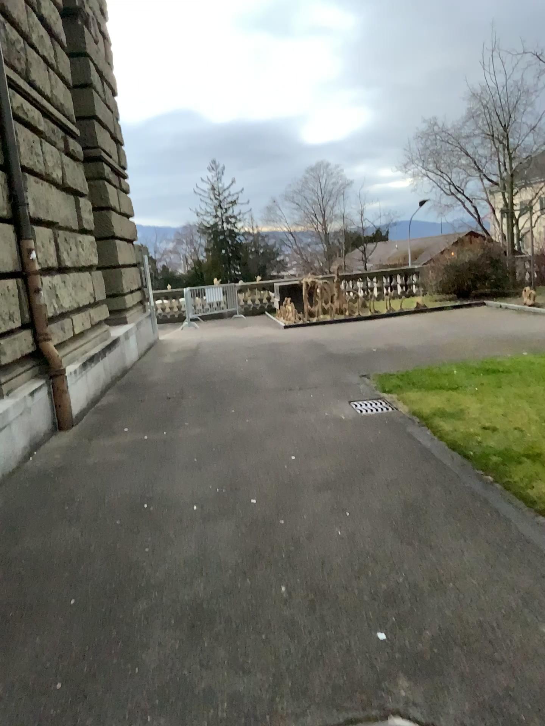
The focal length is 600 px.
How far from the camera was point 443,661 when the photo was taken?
2293mm

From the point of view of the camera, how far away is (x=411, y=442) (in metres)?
4.97

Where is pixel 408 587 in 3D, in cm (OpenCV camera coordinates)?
(64, 108, 282)

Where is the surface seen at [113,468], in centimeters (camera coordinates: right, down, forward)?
(-125, 90, 480)

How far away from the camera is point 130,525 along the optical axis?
12.2 feet

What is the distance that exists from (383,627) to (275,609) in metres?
0.49

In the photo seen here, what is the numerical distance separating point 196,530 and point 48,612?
1004mm

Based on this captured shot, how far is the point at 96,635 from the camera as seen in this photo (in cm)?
259

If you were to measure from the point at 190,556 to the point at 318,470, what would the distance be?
4.77ft

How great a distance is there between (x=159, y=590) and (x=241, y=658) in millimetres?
695

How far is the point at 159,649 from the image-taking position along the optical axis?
2482 millimetres

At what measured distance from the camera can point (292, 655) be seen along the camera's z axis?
239 cm

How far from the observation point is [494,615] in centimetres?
256

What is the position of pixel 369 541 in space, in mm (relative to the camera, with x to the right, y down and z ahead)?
(535, 1023, 3311)

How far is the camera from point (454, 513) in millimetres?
3572

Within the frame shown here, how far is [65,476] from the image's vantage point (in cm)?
467
